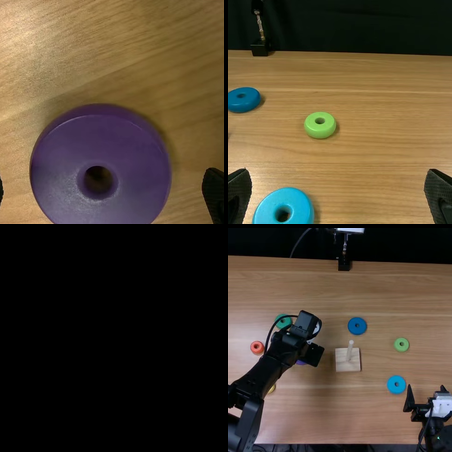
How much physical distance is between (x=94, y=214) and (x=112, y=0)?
0.373ft

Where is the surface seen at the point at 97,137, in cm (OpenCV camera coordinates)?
(-0.8, 1.3, 10.6)

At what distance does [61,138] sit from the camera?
0.349 feet

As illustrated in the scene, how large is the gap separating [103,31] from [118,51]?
1.3 centimetres

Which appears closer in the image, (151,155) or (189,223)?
(151,155)

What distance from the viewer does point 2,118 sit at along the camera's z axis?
0.411ft

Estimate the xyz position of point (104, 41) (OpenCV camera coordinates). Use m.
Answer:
(-0.004, -0.038, 0.115)

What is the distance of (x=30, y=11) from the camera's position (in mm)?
113

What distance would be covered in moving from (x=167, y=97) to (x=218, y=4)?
5.4 cm

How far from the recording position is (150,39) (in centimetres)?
11.5

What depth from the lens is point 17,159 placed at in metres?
0.130

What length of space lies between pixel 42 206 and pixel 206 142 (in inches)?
3.88

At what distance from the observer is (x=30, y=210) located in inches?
5.41

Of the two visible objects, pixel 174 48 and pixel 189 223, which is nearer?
pixel 174 48

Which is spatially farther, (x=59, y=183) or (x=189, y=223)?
(x=189, y=223)

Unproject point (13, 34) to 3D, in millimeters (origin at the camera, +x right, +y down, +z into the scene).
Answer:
(-55, -44, 115)

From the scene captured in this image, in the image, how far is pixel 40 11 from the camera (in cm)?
11.3

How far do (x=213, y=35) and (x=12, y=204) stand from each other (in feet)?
0.519

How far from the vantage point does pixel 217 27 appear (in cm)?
11.3

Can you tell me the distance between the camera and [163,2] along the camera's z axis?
0.111 metres

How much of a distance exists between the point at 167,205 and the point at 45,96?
100mm
